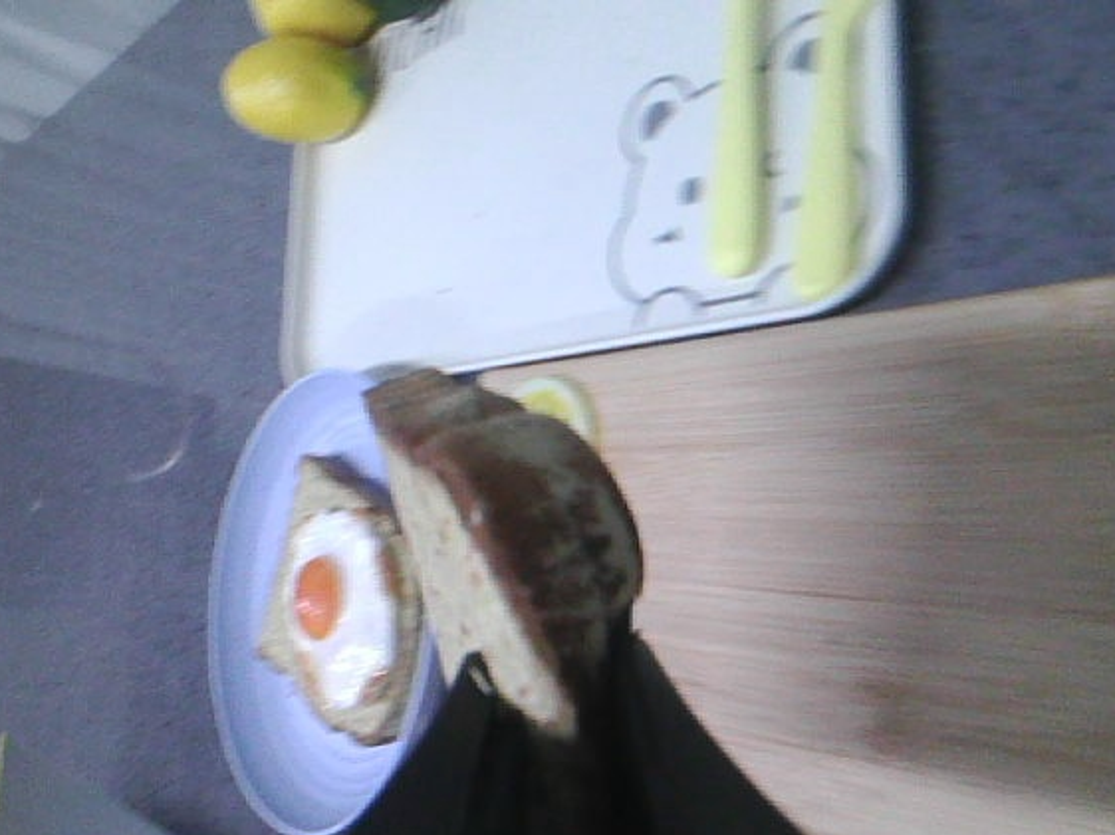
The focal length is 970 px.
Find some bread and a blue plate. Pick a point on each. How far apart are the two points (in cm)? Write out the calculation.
Bread: pixel (330, 486), depth ≈ 47.4 cm
Blue plate: pixel (302, 774), depth ≈ 48.3 cm
Gap in the image plane ≈ 14.3 cm
Depth gap = 48.3 - 47.4 = 0.9 cm
Total distance = sqrt(gap in the image plane^2 + depth gap^2) = sqrt(14.3^2 + 0.9^2) = 14.3 cm
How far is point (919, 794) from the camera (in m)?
0.262
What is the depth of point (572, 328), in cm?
40.4
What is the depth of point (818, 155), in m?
0.326
